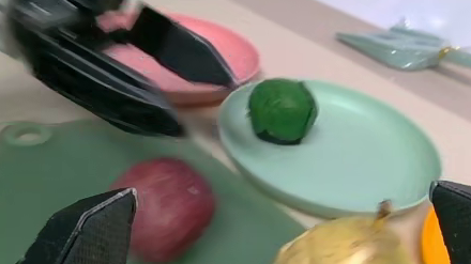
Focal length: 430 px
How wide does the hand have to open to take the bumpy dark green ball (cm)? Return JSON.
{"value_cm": 5.9}

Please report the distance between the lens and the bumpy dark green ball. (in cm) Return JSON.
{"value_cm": 35.2}

